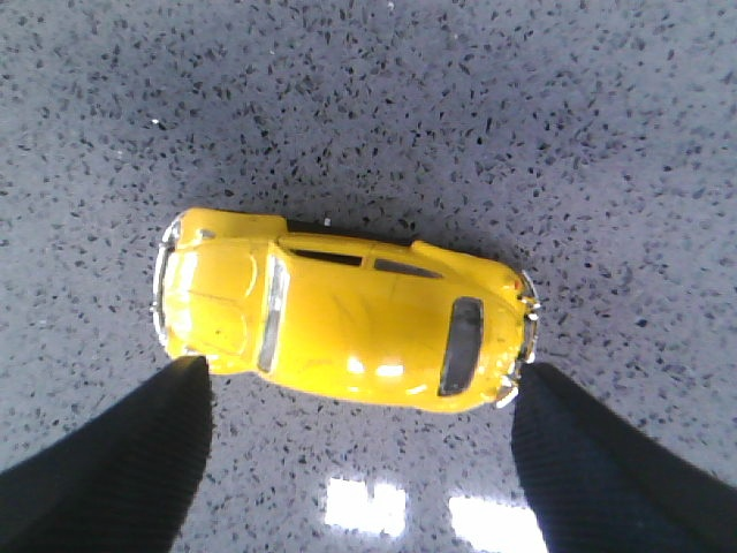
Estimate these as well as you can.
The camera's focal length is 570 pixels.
Guess how far the point at (402, 305) is from the lens.
A. 3 inches
B. 6 inches
B
What's the depth to the point at (440, 239)?
A. 3 inches
B. 14 inches
C. 7 inches
C
What depth does the camera see the point at (463, 242) at?
A. 11 inches
B. 7 inches
B
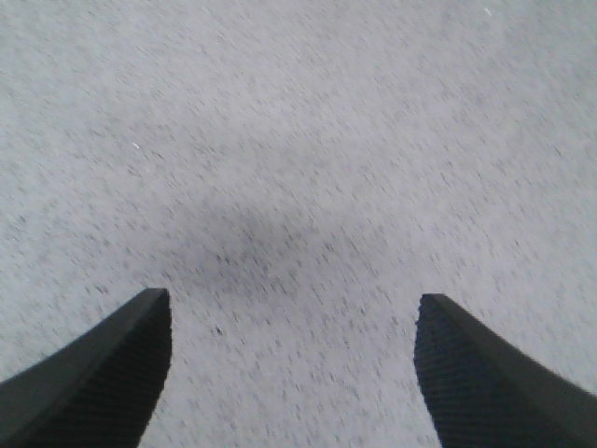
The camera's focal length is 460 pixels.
Guess how far the point at (213, 100) is from the lens.
A. 148 inches
B. 69 inches
C. 15 inches
D. 32 inches
C
What's the depth to the point at (500, 315)?
A. 13 inches
B. 8 inches
C. 3 inches
D. 5 inches
A
What depth does the camera see the point at (169, 218) at?
A. 25 inches
B. 4 inches
C. 7 inches
D. 13 inches
D
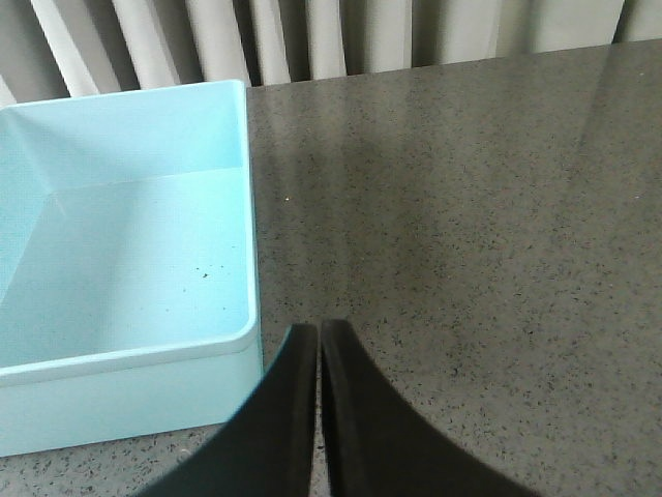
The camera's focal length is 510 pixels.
Guess how far the point at (358, 240) is from the lens.
A. 2 inches
B. 8 inches
C. 4 inches
D. 19 inches
D
What's the depth to the point at (460, 204)?
A. 20 inches
B. 7 inches
C. 4 inches
D. 11 inches
A
What depth does the camera see the point at (609, 168) at?
A. 40 inches
B. 11 inches
C. 5 inches
D. 21 inches
D
